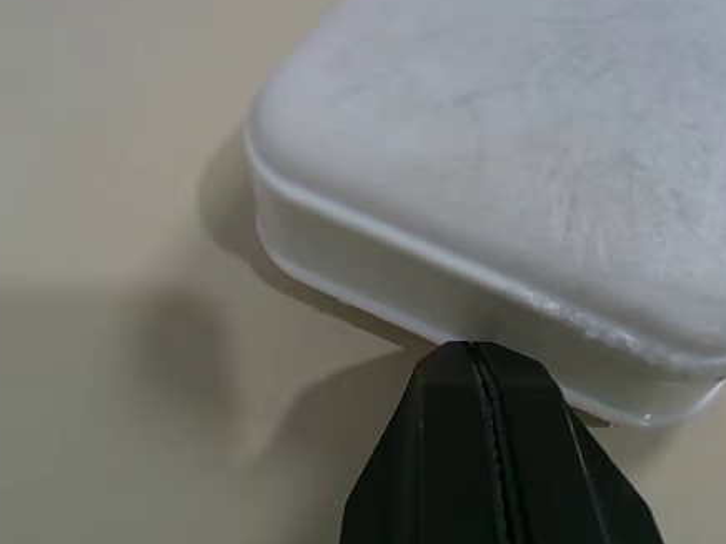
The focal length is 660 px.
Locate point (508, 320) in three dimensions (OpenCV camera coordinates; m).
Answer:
(0.019, 0.006, 0.086)

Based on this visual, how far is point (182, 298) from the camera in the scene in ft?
0.360

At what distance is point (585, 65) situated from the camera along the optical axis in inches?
3.95

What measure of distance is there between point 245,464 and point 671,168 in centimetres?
7.4

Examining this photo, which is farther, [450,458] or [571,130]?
[571,130]

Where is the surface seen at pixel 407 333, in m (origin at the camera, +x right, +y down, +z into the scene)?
(0.007, 0.010, 0.106)

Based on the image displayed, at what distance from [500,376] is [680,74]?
0.060 meters

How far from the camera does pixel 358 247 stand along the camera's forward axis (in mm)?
90

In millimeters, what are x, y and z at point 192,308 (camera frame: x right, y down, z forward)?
(-27, 6, 109)

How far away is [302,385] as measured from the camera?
0.102m

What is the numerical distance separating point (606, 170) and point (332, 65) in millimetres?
42

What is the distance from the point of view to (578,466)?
0.062 m

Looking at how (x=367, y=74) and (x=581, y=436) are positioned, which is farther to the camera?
(x=367, y=74)

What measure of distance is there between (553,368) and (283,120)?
5.0 centimetres

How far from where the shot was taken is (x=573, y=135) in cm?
9.3

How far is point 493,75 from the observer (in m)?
0.098

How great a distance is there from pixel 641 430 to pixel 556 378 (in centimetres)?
1.6

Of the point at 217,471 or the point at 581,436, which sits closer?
the point at 581,436

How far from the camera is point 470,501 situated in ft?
0.193

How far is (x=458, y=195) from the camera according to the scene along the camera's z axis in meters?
0.086
